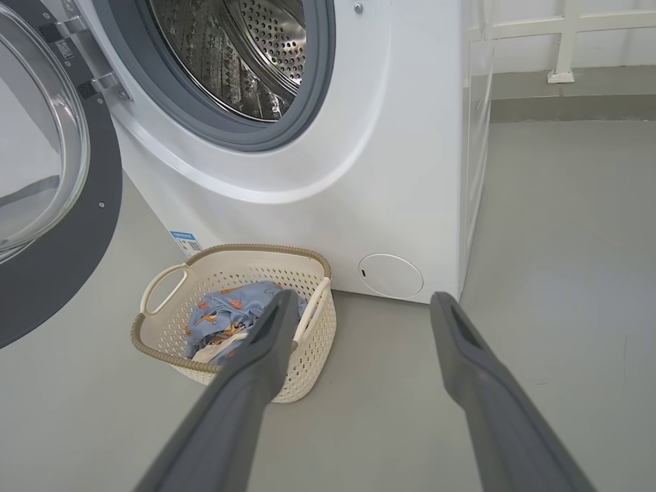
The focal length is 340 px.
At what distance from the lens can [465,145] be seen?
34.1 centimetres

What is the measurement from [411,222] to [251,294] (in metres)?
0.280

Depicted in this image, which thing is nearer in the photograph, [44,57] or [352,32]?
[352,32]

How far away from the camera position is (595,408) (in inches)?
14.15

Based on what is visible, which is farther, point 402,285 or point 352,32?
point 402,285

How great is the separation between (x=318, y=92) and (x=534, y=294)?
16.95 inches

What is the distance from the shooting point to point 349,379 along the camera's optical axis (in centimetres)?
48.3

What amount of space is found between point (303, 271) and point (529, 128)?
777mm

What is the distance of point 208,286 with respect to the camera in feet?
2.003

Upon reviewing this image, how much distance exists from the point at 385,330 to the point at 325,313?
12.2 cm

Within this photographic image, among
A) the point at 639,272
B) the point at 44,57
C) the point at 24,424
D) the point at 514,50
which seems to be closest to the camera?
the point at 44,57

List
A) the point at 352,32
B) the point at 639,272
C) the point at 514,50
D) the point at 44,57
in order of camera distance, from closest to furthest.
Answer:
the point at 352,32
the point at 44,57
the point at 639,272
the point at 514,50

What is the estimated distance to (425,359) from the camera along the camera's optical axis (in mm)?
470

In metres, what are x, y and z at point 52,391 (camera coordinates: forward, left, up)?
(0.630, 0.505, -0.268)

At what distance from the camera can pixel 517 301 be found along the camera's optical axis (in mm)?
496

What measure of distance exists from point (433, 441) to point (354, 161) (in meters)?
0.347

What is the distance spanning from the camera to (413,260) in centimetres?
46.2

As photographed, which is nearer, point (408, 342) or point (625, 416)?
point (625, 416)

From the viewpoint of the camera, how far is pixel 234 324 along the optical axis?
1.678 feet

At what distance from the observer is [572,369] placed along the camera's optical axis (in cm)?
39.9

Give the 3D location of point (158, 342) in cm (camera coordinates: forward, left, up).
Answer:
(52.6, 25.8, -14.8)

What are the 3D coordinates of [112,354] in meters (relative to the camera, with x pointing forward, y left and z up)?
(0.661, 0.411, -0.207)

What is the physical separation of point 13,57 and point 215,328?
0.402 metres
